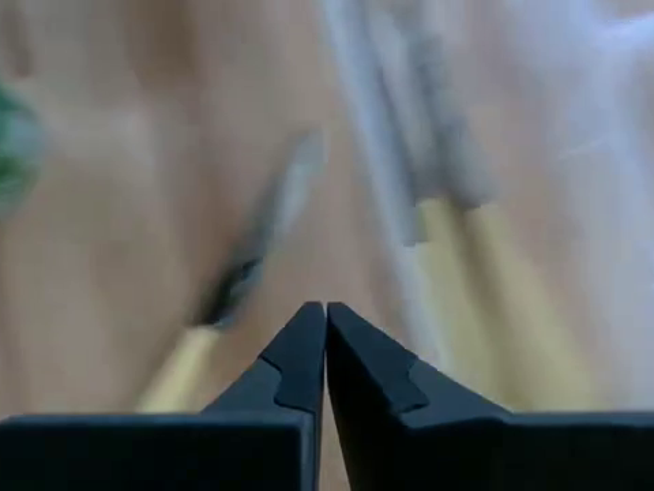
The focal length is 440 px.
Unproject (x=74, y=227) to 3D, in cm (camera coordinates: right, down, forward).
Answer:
(-11.5, -0.8, 19.0)

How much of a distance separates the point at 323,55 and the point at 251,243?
0.097m

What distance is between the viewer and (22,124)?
0.534ft

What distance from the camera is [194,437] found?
0.034 metres

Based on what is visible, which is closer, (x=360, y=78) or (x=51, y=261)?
(x=51, y=261)

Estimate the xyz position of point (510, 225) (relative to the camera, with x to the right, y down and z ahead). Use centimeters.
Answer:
(8.4, -0.9, 21.6)

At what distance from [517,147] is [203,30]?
159 millimetres

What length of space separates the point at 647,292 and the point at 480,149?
106mm

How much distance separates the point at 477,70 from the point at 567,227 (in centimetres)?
8.6

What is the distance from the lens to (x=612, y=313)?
224 mm

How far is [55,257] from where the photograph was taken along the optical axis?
0.188 m

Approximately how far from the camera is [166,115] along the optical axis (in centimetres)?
20.0

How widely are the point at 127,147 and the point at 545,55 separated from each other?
0.206 m

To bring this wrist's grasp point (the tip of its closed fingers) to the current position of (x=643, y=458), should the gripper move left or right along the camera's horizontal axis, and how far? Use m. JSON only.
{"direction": "right", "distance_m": 0.026}

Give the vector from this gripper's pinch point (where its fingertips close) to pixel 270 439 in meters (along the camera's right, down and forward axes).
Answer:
(-0.003, -0.003, -0.075)

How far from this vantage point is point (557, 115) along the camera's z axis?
0.225 metres

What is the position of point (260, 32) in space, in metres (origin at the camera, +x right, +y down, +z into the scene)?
(-0.032, -0.102, 0.210)

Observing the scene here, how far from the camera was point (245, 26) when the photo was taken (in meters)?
0.209

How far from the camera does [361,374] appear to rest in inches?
2.94

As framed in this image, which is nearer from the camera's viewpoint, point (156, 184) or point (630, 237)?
point (156, 184)

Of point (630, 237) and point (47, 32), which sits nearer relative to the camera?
point (47, 32)

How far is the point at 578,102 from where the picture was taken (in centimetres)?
22.8

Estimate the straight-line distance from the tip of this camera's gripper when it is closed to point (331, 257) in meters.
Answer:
0.101

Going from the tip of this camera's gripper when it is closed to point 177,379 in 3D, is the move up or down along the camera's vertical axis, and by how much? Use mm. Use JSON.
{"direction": "down", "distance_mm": 42}

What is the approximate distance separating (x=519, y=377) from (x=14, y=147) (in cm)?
23.1
